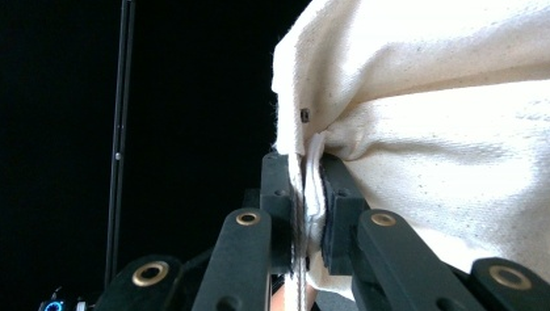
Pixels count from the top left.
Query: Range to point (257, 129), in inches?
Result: 52.3
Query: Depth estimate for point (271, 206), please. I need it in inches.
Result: 3.1
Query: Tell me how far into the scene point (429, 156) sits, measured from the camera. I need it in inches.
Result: 4.5
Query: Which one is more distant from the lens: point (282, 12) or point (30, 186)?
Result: point (282, 12)
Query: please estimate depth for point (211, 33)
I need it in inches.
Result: 43.7
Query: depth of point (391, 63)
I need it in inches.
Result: 4.2
